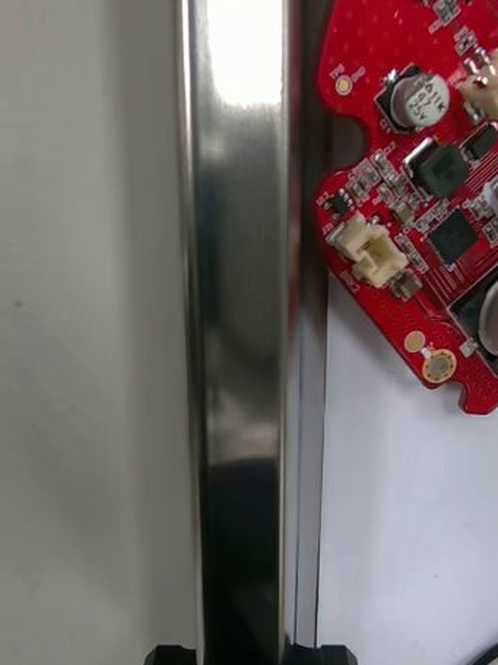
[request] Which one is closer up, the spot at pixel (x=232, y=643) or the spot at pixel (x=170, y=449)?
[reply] spot at pixel (x=232, y=643)
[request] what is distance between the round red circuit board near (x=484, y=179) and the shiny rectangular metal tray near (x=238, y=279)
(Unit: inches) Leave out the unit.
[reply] 1.7
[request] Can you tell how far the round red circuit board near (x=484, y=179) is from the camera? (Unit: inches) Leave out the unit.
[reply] 3.4
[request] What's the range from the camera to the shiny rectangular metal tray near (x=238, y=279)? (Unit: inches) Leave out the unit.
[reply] 2.6
